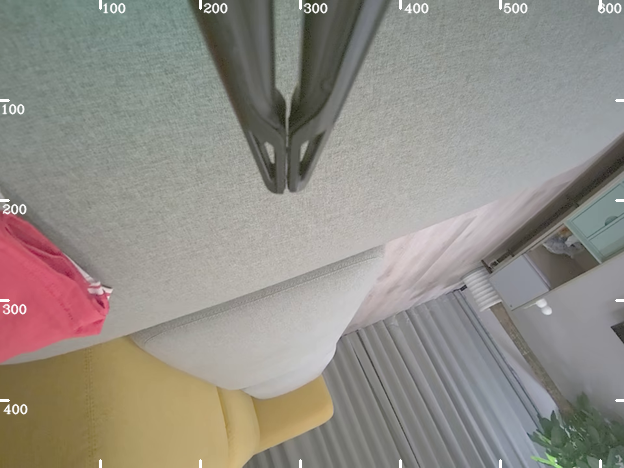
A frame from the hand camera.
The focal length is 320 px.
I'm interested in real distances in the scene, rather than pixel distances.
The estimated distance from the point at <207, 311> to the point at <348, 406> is 326 centimetres.
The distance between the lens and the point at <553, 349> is 299 centimetres.
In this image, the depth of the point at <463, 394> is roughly 349 centimetres.
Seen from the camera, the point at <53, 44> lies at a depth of 12 centimetres.
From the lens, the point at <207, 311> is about 59 centimetres away.
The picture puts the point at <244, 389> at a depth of 171 centimetres.
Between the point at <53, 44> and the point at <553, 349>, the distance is 380 centimetres.
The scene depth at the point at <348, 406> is 338 centimetres.
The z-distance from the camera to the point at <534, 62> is 25 centimetres.
